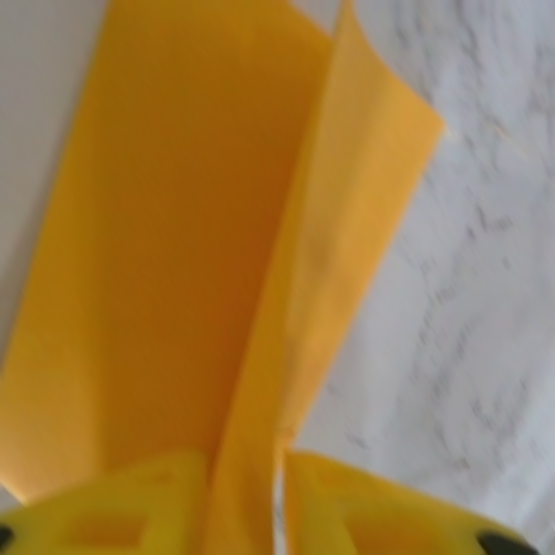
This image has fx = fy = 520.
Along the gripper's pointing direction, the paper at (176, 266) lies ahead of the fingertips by 3.4 cm.
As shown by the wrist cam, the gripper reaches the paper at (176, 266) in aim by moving up.
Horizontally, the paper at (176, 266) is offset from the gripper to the left.
